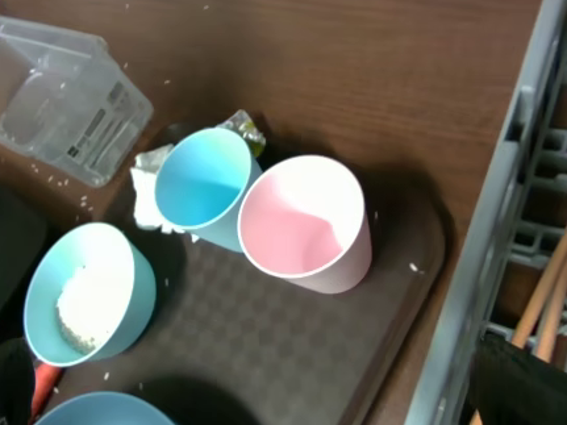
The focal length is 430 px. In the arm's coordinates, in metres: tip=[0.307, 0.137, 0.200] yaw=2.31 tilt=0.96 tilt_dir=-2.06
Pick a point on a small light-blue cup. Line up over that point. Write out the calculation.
Small light-blue cup: at (94, 246)
Spot straight below the gripper: (399, 409)
Gap right in the image ~ -0.247 m
Gap up in the image ~ 0.136 m
Image right, in the arm's axes = (cos(yaw), sin(yaw)) = (cos(2.31), sin(2.31)) = (-0.674, 0.739)
Image up, in the arm's axes = (-sin(yaw), cos(yaw)) = (-0.739, -0.674)
Move = gap right * image right + gap up * image up = -0.247 * (-0.674, 0.739) + 0.136 * (-0.739, -0.674) = (0.066, -0.274) m
Target = tip + move = (0.307, 0.137) + (0.066, -0.274) = (0.373, -0.137) m
Length of the move = sqrt(0.066**2 + (-0.274)**2) = 0.282 m
Lined up to begin with (within 0.02 m)? 0.282 >= 0.02, so no
